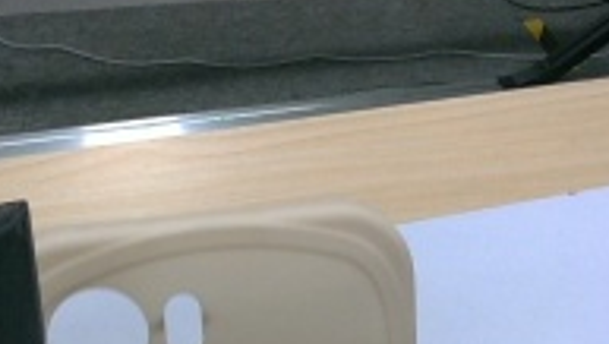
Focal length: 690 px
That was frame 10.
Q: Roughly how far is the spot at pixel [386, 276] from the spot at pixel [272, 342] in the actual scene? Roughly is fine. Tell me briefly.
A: Looks like 26 mm.
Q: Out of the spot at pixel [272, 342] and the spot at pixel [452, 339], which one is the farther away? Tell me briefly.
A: The spot at pixel [452, 339] is farther.
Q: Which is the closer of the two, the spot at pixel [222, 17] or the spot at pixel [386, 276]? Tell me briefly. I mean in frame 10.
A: The spot at pixel [386, 276], it seems.
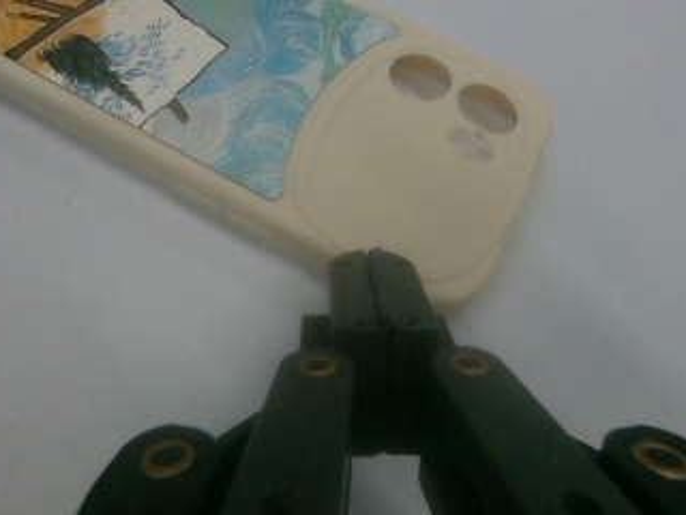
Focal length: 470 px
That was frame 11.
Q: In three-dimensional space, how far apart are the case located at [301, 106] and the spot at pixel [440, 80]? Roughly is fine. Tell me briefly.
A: It's about 43 mm.
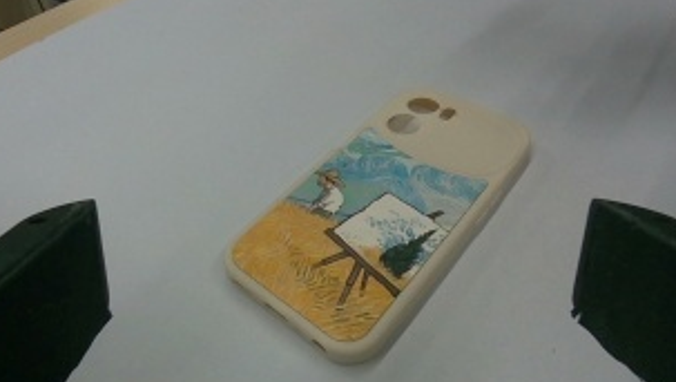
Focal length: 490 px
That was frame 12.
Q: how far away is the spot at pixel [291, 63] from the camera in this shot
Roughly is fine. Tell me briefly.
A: Maybe 344 mm.
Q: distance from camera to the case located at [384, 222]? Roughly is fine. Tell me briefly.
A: 228 mm, roughly.
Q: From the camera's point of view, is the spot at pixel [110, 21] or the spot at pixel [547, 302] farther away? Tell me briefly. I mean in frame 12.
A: the spot at pixel [110, 21]
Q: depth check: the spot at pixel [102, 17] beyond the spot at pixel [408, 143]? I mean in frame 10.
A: Yes
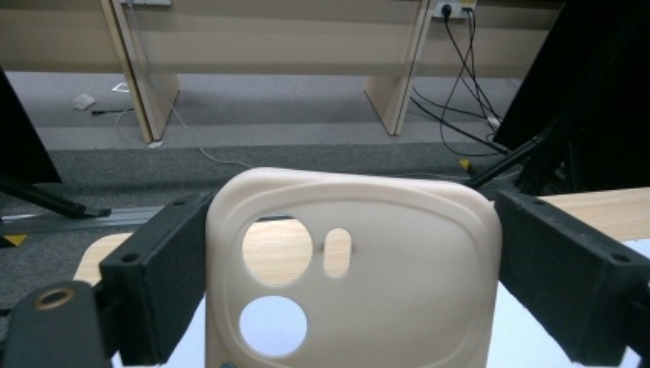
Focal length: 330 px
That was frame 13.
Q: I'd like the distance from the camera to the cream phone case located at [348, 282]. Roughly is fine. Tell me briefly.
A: About 92 mm from the camera.
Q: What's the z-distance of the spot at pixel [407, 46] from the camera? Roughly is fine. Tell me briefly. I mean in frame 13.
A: The spot at pixel [407, 46] sits about 1454 mm away.
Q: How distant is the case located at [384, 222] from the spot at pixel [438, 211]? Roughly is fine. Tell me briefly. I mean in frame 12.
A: That's roughly 28 mm.
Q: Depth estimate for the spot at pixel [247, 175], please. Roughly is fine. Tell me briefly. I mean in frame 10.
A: Estimated at 363 mm.
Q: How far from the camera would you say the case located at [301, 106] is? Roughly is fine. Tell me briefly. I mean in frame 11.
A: The camera is 109 mm from the case located at [301, 106].
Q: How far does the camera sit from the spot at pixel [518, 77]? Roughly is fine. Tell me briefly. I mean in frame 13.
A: About 1579 mm.
